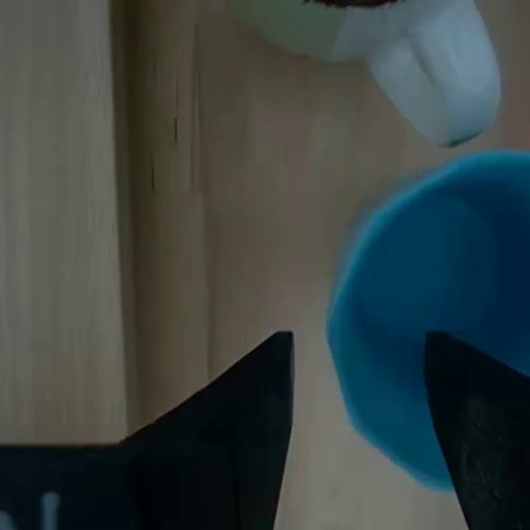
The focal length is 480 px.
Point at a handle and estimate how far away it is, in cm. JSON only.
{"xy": [435, 71], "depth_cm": 11.4}
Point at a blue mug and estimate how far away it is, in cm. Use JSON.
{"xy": [517, 256], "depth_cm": 16.8}
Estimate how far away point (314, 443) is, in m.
0.223
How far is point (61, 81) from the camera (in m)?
0.144
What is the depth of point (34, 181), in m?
0.149
